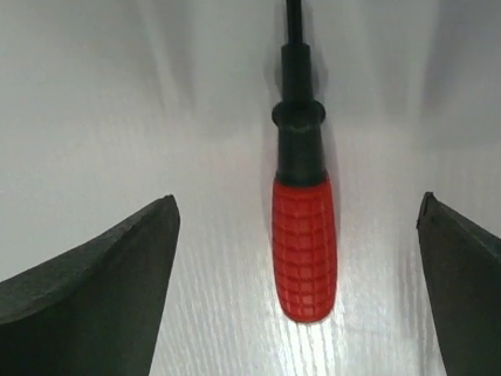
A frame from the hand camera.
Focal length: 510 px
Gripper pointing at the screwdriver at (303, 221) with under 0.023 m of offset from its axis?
yes
